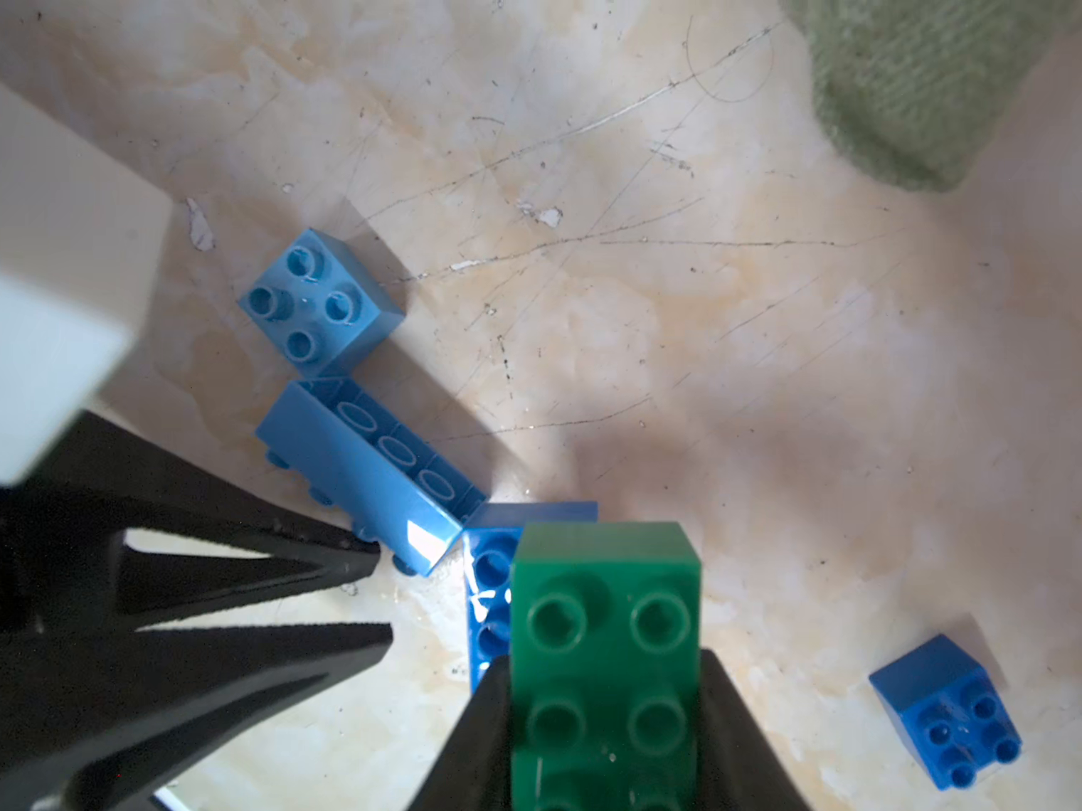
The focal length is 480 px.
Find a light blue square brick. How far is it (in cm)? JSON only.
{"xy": [317, 303], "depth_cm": 14.8}
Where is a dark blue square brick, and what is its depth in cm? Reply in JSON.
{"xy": [945, 708], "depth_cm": 16.0}
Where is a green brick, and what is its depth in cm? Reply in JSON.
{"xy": [605, 590], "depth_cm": 8.2}
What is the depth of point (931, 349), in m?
0.168
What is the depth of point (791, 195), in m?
0.162
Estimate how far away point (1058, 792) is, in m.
0.185
